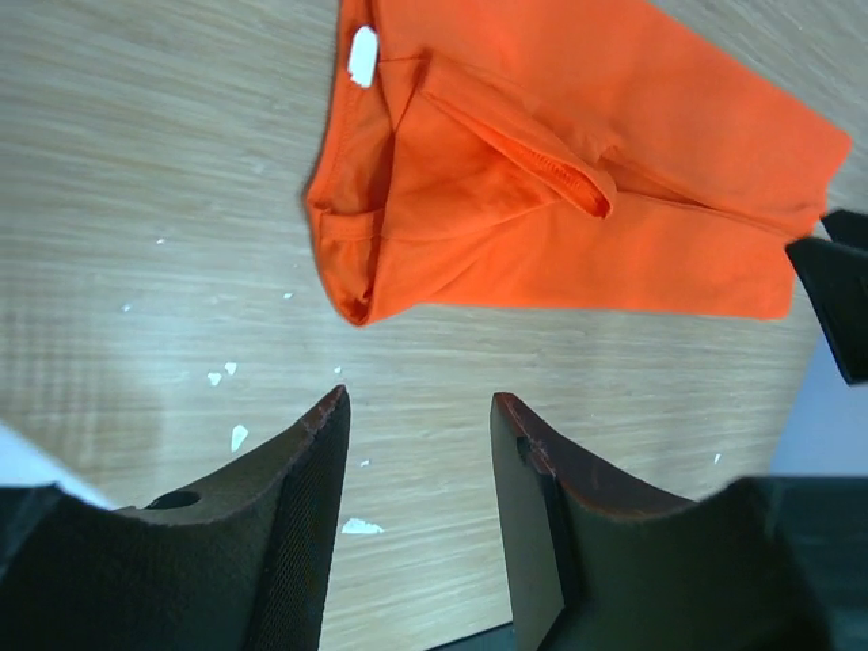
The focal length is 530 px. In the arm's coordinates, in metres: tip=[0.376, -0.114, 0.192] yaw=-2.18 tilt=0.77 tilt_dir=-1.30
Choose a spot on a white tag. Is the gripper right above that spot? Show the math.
White tag: at (362, 50)
Where the gripper would land: (254, 276)
Gap right in the picture ≈ 0.062 m
Gap up in the picture ≈ 0.117 m
Picture right, in the arm's axes = (cos(yaw), sin(yaw)) = (cos(-2.18), sin(-2.18)) = (-0.572, -0.820)
Picture up, in the arm's axes = (-sin(yaw), cos(yaw)) = (0.820, -0.572)
Move = gap right * picture right + gap up * picture up = 0.062 * (-0.572, -0.820) + 0.117 * (0.820, -0.572) = (0.060, -0.118) m
New position = tip + move = (0.376, -0.114) + (0.060, -0.118) = (0.436, -0.232) m
Length of the move = sqrt(0.060^2 + (-0.118)^2) = 0.132 m
Lined up (within 0.02 m)? 0.132 >= 0.02, so no
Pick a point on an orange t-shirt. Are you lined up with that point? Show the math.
Orange t-shirt: at (552, 152)
Where the gripper would land: (254, 276)
Gap right in the picture ≈ 0.167 m
Gap up in the picture ≈ 0.067 m
Picture right, in the arm's axes = (cos(yaw), sin(yaw)) = (cos(-2.18), sin(-2.18)) = (-0.572, -0.820)
Picture up, in the arm's axes = (-sin(yaw), cos(yaw)) = (0.820, -0.572)
Move = gap right * picture right + gap up * picture up = 0.167 * (-0.572, -0.820) + 0.067 * (0.820, -0.572) = (-0.041, -0.175) m
New position = tip + move = (0.376, -0.114) + (-0.041, -0.175) = (0.335, -0.289) m
Length of the move = sqrt((-0.041)^2 + (-0.175)^2) = 0.180 m
Lined up (within 0.02 m)? 0.180 >= 0.02, so no
